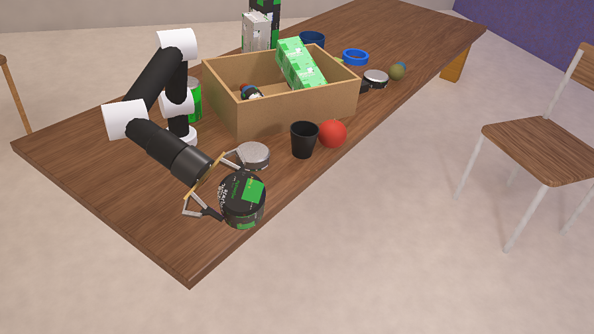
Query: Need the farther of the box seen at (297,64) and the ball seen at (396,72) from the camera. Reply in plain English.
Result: The ball.
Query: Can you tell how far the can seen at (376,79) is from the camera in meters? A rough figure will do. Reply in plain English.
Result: Approximately 1.4 meters.
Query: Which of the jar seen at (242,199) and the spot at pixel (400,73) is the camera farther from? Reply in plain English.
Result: Probably the spot at pixel (400,73).
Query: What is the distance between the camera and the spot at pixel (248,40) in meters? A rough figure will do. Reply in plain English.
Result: Depth: 1.4 meters.
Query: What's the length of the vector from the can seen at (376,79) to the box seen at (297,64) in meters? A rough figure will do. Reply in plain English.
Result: Somewhere around 0.3 meters.
